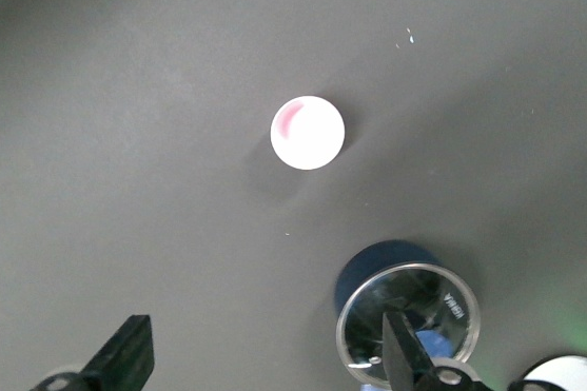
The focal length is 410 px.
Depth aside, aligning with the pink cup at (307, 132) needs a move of 22 millimeters right and 96 millimeters up.
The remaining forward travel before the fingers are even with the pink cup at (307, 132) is 275 millimeters.
